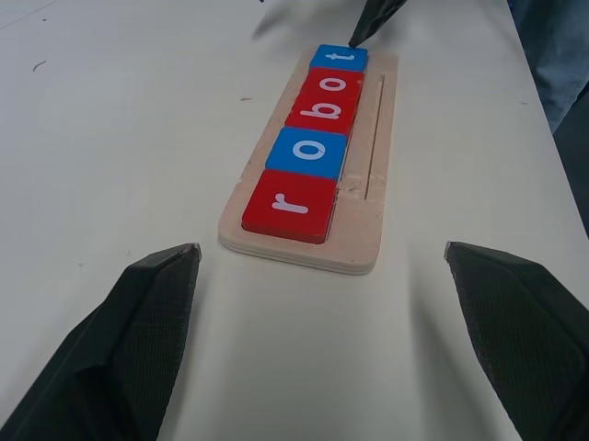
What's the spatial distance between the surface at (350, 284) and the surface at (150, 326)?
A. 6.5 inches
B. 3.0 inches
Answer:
B
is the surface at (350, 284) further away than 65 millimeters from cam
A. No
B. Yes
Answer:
B
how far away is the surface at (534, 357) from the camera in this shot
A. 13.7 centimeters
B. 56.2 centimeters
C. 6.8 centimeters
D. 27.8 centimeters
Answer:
C
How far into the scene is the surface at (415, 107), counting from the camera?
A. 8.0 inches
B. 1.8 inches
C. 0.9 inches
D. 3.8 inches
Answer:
A
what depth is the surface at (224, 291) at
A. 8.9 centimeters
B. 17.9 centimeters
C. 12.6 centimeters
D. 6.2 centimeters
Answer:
C
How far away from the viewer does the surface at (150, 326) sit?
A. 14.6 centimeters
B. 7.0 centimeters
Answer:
B
